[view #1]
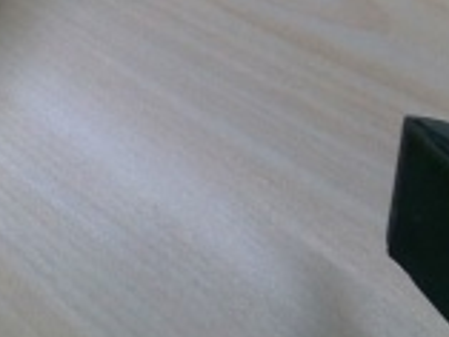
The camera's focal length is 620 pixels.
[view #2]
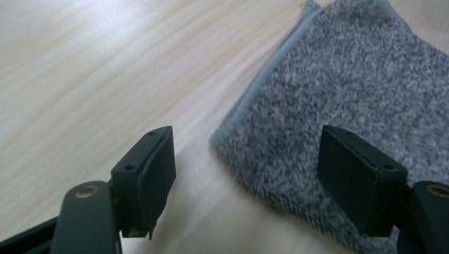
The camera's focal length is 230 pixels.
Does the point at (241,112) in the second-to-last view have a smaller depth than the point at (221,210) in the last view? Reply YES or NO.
NO.

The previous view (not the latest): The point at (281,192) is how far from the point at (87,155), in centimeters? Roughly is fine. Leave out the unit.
4

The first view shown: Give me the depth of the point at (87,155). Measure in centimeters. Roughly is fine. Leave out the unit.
14

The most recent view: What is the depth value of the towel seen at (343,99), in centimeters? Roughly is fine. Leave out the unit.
12

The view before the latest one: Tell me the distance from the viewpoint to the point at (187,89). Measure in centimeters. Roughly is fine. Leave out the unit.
15

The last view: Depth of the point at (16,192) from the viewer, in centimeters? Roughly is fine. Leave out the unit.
11

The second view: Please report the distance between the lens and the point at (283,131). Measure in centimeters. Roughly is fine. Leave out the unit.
10

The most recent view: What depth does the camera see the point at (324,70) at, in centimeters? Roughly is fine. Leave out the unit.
13

